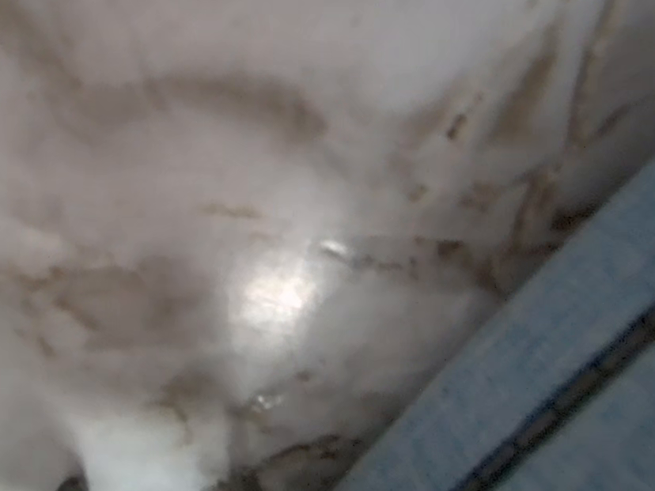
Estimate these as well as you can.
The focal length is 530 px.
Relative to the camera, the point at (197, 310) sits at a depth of 3.0 in.
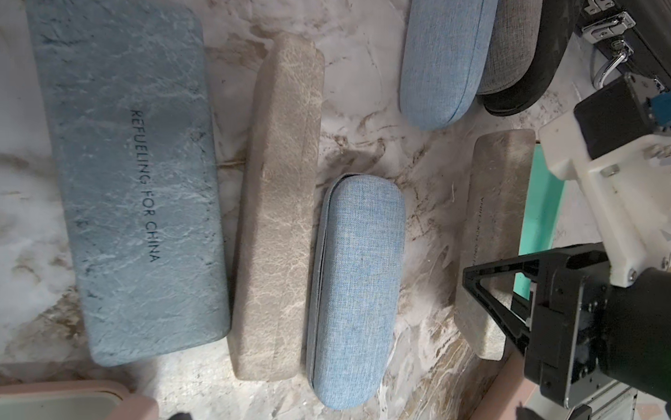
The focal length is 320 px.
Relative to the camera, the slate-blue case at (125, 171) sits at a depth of 6.2 in.
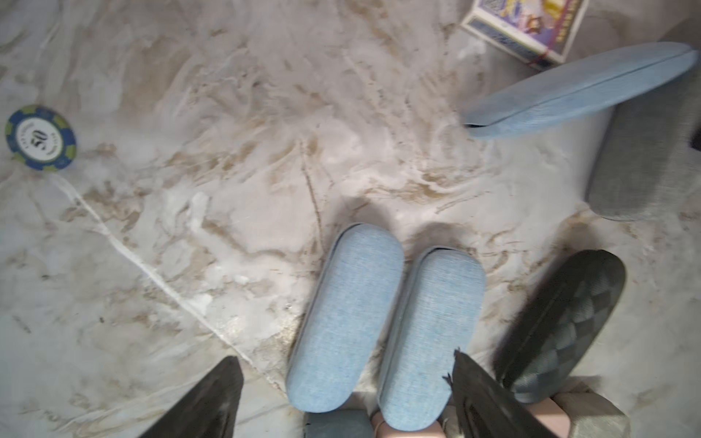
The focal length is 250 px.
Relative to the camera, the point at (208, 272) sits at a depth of 8.0 in.
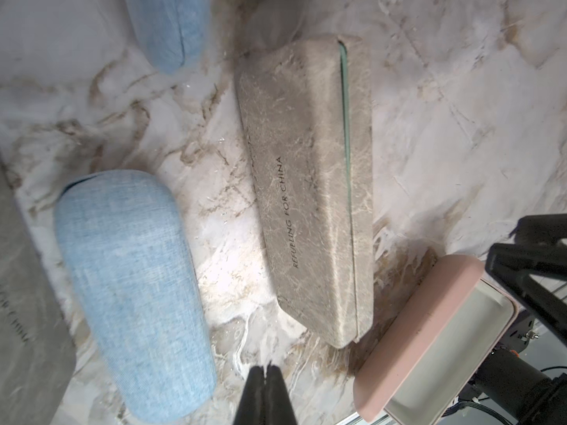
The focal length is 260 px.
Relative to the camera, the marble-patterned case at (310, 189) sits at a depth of 5.2 in.
